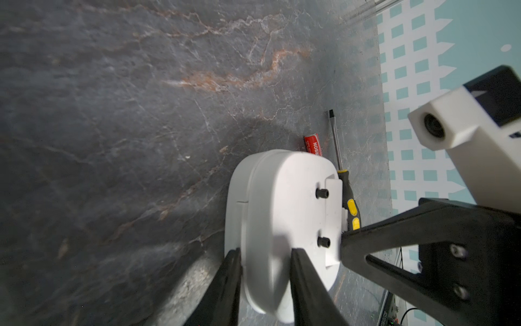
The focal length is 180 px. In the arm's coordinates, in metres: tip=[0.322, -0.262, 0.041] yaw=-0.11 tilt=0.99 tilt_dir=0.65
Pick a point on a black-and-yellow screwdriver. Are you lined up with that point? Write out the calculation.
Black-and-yellow screwdriver: pixel (337, 147)
Going straight down, the gripper lands at: (263, 261)
Error right in the picture ≈ 0.159 m
Error up in the picture ≈ 0.084 m
Picture right, in the arm's axes = (cos(yaw), sin(yaw)) = (cos(-0.11), sin(-0.11)) = (0.994, -0.110)
Picture up, in the arm's axes = (-sin(yaw), cos(yaw)) = (0.110, 0.994)
Move = error right × picture right + error up × picture up = 0.159 × (0.994, -0.110) + 0.084 × (0.110, 0.994) = (0.167, 0.066) m
Goal = tip + move = (0.322, -0.262) + (0.167, 0.066) = (0.489, -0.196) m
Distance to move = √(0.167² + 0.066²) = 0.180 m
Lined up (within 0.02 m)? 0.180 ≥ 0.02, so no
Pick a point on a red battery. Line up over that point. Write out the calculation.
Red battery: pixel (313, 144)
Going straight down, the gripper lands at: (263, 261)
Error right in the picture ≈ 0.092 m
Error up in the picture ≈ 0.076 m
Picture right, in the arm's axes = (cos(yaw), sin(yaw)) = (cos(-0.11), sin(-0.11)) = (0.994, -0.110)
Picture up, in the arm's axes = (-sin(yaw), cos(yaw)) = (0.110, 0.994)
Move = error right × picture right + error up × picture up = 0.092 × (0.994, -0.110) + 0.076 × (0.110, 0.994) = (0.100, 0.065) m
Goal = tip + move = (0.322, -0.262) + (0.100, 0.065) = (0.422, -0.197) m
Distance to move = √(0.100² + 0.065²) = 0.119 m
Lined up already (within 0.02 m)? 0.119 ≥ 0.02, so no
